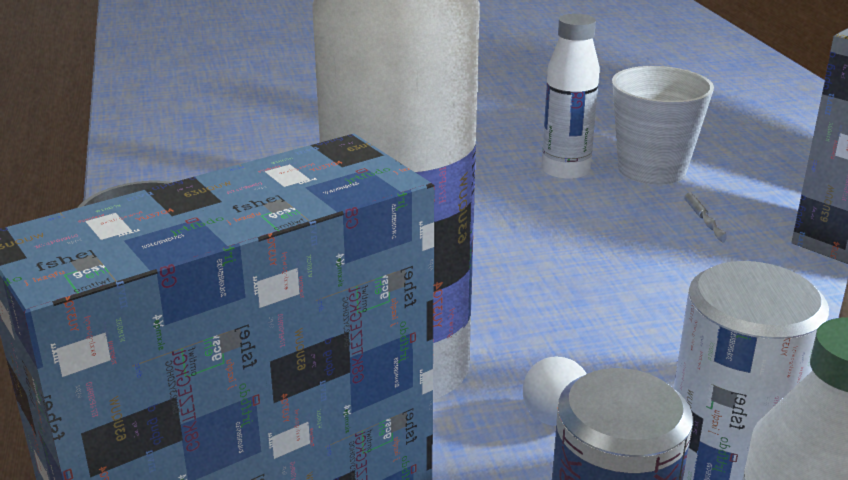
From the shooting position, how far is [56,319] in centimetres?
33.8

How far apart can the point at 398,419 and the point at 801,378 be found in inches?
7.73

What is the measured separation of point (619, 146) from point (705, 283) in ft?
1.266

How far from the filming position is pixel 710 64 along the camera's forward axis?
3.703ft

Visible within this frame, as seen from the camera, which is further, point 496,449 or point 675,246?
point 675,246

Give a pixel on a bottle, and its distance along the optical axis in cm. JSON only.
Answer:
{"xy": [571, 99], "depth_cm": 84.8}

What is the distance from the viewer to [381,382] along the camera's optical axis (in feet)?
1.446

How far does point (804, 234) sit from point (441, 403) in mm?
334

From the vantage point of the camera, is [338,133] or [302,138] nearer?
[338,133]

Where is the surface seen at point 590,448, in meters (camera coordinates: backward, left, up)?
(-0.393, -0.064, -0.080)

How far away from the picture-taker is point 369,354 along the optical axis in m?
0.430

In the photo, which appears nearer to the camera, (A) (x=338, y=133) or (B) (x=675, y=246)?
(A) (x=338, y=133)

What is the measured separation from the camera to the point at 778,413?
0.396 m

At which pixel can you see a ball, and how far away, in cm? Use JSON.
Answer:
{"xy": [548, 386], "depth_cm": 57.9}

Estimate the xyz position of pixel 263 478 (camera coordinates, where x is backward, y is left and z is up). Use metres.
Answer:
(-0.424, 0.066, -0.099)

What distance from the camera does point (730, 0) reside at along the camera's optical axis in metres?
3.813

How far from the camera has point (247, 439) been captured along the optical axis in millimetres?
410

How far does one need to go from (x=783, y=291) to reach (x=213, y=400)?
28.1 cm

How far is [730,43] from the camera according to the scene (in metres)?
1.189
